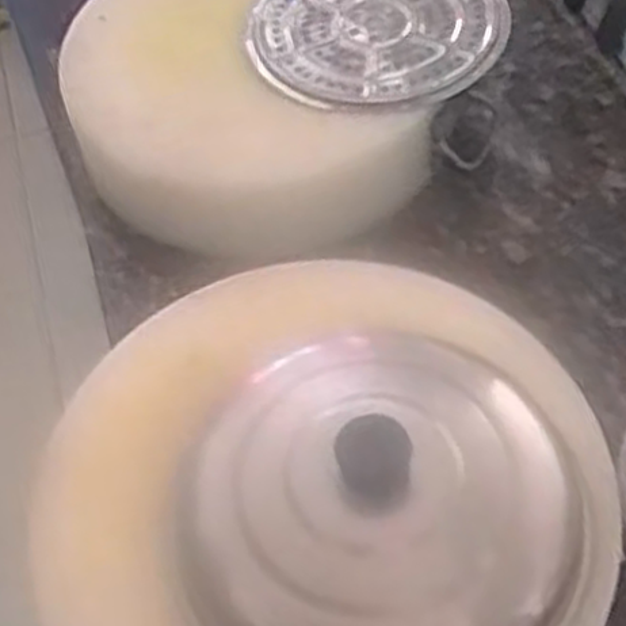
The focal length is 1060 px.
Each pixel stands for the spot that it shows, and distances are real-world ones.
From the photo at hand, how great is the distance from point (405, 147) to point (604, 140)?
0.213 metres

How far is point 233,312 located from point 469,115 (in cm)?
35.5

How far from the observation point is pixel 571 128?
1.016m

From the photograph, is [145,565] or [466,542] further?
[145,565]

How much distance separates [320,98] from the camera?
3.089 ft

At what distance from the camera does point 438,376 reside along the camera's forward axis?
70.8cm

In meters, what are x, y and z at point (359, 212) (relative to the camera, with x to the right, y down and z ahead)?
(0.044, -0.095, 0.986)

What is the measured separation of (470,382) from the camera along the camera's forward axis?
70.1cm

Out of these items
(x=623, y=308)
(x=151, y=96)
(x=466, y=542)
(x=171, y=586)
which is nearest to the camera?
(x=466, y=542)

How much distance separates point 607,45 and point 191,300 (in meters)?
0.531

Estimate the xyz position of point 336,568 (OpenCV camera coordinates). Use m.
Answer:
(0.014, 0.148, 0.635)

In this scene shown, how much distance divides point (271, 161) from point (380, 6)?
0.199 m

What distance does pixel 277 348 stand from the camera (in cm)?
76.4

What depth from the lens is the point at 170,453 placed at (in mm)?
744

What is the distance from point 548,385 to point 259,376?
19.8 centimetres

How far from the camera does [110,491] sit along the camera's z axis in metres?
0.752

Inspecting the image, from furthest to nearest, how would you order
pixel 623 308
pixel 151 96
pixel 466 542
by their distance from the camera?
pixel 151 96
pixel 623 308
pixel 466 542

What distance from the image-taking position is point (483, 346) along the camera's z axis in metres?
0.725

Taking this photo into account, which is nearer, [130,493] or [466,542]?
[466,542]

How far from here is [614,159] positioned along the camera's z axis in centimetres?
98.9

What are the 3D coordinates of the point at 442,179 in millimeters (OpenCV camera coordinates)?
(119, -123, 971)

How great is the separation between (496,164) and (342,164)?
0.161 m

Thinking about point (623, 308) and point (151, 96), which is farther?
point (151, 96)
